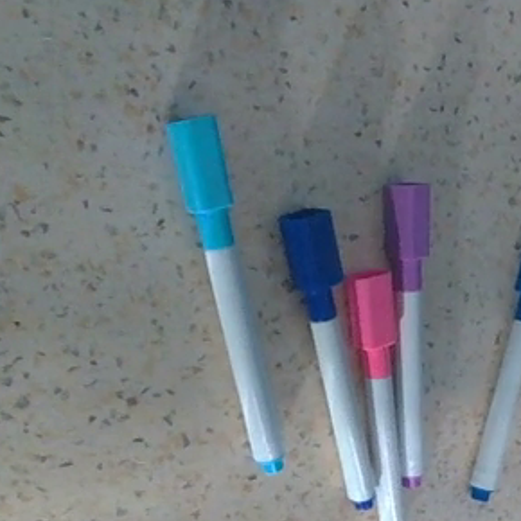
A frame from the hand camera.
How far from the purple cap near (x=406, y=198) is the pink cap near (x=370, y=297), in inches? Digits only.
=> 1.3
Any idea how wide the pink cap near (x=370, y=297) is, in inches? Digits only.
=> 0.6
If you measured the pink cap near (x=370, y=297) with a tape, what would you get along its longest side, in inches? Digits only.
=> 1.4
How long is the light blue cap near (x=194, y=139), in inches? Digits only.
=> 1.3
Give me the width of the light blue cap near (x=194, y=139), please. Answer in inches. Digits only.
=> 0.5
